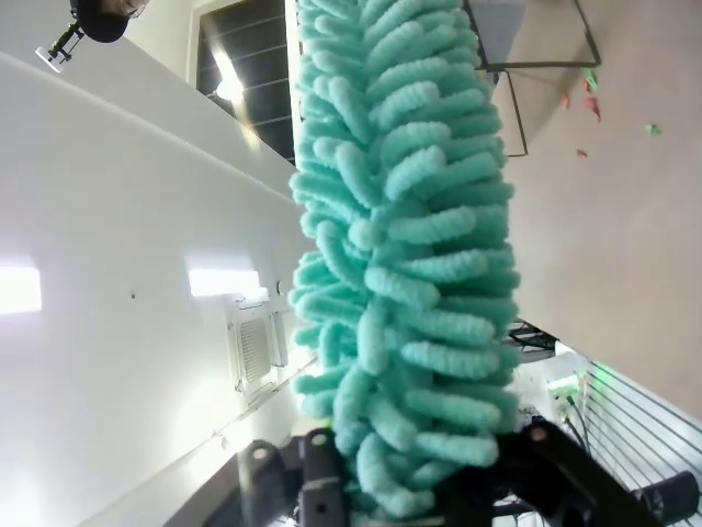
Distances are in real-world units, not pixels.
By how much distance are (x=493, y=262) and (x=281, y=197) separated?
4209 millimetres

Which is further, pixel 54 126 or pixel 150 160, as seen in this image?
pixel 150 160

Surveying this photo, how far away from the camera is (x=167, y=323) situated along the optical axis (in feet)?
7.177

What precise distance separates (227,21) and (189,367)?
590.1 centimetres

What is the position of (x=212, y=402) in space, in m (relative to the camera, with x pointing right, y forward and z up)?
(-0.879, 2.494, -0.847)

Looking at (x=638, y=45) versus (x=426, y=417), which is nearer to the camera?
(x=426, y=417)

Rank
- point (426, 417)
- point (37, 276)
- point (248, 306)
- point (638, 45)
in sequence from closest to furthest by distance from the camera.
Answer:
point (426, 417)
point (638, 45)
point (37, 276)
point (248, 306)

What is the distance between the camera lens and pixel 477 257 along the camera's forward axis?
0.091 meters

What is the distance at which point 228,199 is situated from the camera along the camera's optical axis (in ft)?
10.042

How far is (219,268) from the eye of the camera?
113.33 inches

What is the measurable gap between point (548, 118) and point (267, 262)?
10.861ft

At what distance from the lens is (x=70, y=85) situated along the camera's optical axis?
146.1 cm

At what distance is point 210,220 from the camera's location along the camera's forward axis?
9.174ft

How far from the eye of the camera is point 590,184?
17.65 inches

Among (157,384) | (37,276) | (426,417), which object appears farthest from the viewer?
(157,384)

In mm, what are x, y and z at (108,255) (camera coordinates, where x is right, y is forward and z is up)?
(-1185, 1777, 103)

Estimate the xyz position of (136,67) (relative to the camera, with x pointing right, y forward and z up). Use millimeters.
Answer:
(-1195, 1879, 1201)

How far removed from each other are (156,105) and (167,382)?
1.646m

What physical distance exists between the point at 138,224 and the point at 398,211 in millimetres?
2273

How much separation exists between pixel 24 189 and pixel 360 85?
1.802m

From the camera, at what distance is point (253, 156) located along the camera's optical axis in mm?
3490

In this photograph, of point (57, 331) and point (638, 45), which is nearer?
point (638, 45)

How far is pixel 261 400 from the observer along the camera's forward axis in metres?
3.152
